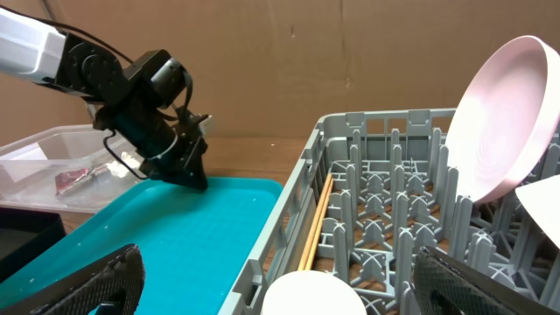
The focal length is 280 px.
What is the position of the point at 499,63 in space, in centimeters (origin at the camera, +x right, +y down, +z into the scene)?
(26.0, -10.9, 32.9)

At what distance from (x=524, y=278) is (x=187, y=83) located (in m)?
0.45

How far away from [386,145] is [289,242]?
0.27m

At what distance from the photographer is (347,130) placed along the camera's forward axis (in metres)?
0.47

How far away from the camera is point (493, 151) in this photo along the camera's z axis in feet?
1.00

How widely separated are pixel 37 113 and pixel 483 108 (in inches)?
38.44

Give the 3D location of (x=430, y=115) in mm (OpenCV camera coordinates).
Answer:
(231, -61, 424)

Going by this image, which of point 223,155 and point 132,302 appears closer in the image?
point 132,302

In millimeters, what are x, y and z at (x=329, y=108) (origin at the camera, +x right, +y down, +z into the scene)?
(112, -104, 613)

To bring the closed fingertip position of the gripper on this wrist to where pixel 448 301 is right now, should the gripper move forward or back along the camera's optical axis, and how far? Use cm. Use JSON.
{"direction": "back", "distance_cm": 1.8}

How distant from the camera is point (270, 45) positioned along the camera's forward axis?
59.4cm

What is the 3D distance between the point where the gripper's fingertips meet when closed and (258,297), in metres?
0.14

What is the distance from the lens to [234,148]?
675 mm

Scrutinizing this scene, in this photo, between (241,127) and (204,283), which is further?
(241,127)

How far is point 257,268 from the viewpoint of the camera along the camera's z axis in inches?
8.47

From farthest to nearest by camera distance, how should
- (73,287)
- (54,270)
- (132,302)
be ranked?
(54,270) > (132,302) > (73,287)

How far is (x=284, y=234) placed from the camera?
269 mm

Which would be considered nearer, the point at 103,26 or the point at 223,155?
the point at 223,155

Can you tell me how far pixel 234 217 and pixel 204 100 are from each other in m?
0.39

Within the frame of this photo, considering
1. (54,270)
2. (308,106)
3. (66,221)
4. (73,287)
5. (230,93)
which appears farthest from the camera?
(230,93)

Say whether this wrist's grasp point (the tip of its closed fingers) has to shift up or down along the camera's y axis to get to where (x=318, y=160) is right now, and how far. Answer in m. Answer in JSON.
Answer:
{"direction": "up", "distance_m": 0.029}

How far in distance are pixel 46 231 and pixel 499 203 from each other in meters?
0.57

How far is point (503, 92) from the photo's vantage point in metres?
0.32

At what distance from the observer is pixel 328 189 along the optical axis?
16.04 inches

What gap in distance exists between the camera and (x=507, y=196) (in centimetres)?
27.9

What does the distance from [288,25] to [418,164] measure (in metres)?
0.36

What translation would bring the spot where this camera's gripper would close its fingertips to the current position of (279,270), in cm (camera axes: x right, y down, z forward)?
(0.2, 6.8, 16.0)
